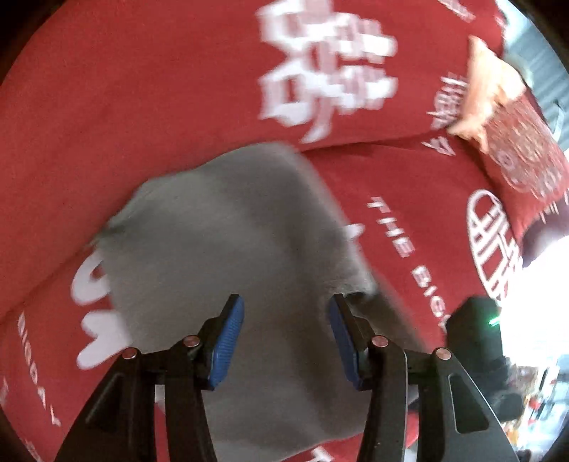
What's the distance from my viewpoint to the surface at (160,202)?
The estimated depth of the surface at (160,202) from the camera is 19.0 centimeters.
Which of these is closer to the viewer: the surface at (323,68) or the surface at (419,164)?
Comparing how far the surface at (323,68) and the surface at (419,164) are from the camera, the nearer is the surface at (323,68).
Tell me if the surface at (433,99) is beyond 51 centimeters from the camera.
Nope
Does the camera see the surface at (373,113) from a shorter distance than the surface at (432,206)?
Yep
Give me the range from the camera to the surface at (352,213).
The surface at (352,213) sits 27.8 centimeters from the camera.
